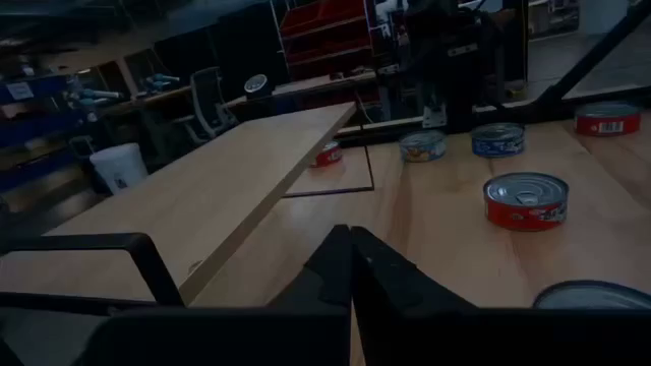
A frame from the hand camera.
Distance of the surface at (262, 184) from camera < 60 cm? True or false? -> true
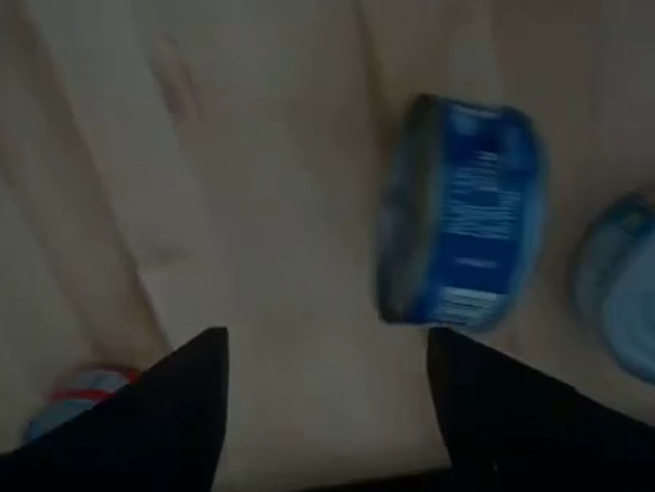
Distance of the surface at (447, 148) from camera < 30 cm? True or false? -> true
